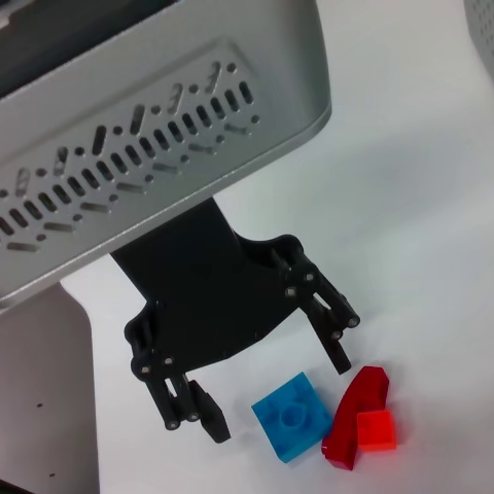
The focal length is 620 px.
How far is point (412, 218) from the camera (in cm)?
35.4
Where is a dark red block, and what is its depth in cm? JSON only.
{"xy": [351, 418], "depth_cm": 29.1}
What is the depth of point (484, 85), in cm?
38.8
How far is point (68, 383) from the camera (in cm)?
86.6
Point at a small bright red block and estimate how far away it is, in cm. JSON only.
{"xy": [378, 430], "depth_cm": 28.6}
